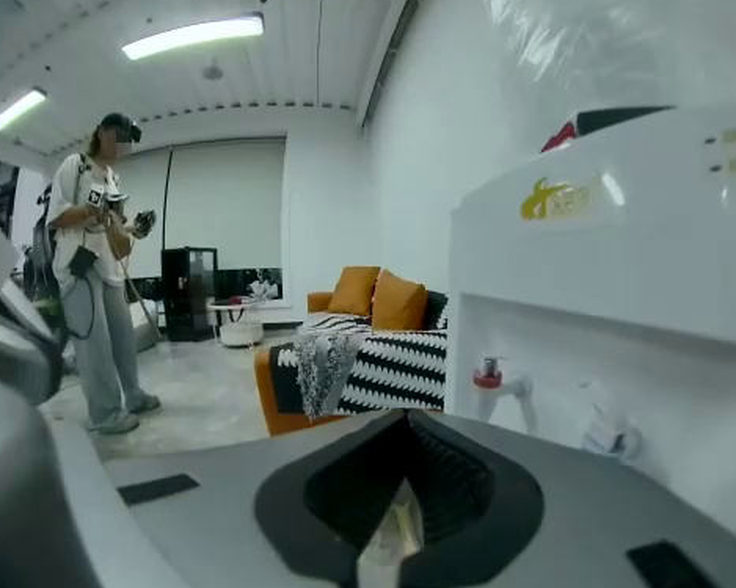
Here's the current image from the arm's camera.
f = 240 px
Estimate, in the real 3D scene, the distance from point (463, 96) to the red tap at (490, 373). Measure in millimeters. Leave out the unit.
1041
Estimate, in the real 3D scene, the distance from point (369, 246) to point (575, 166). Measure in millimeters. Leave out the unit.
2833
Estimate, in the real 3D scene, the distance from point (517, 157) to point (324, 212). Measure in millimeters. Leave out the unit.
2594
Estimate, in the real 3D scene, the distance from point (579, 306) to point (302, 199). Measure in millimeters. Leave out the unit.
3092
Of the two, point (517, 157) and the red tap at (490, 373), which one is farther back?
point (517, 157)
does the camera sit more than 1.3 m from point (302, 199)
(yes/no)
yes
